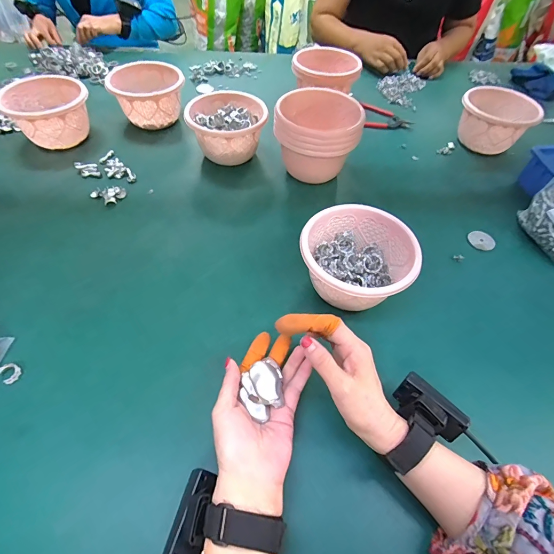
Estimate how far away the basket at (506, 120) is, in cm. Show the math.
Edge pixels: (459, 119), (543, 119)
Real span ≈ 18.2 cm
Span in the image = 543 - 459 = 84 px
Focal length ≈ 330 px
Depth = focal length × real span / span in the image = 330 × 18.2 / 84 = 71.5 cm
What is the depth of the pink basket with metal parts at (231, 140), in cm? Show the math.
Edge pixels: (183, 116), (269, 116)
Real span ≈ 16.6 cm
Span in the image = 269 - 183 = 86 px
Depth = focal length × real span / span in the image = 330 × 16.6 / 86 = 63.7 cm
